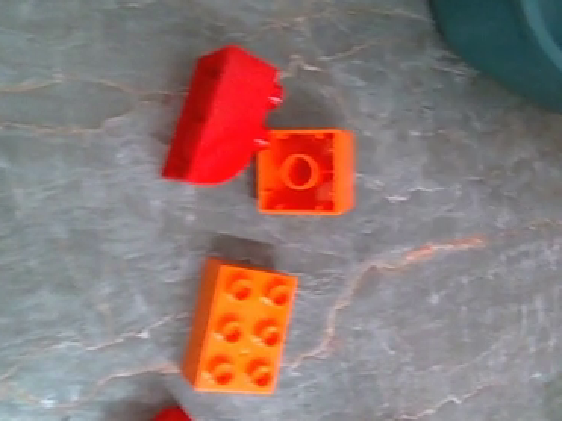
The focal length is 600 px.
The distance from the camera to the spot at x=23, y=5 comes out to 0.203m.
The distance from the camera to the orange square at x=305, y=171 comes out to 0.229m.
The distance from the camera to the spot at x=535, y=327 comes out to 0.325m.
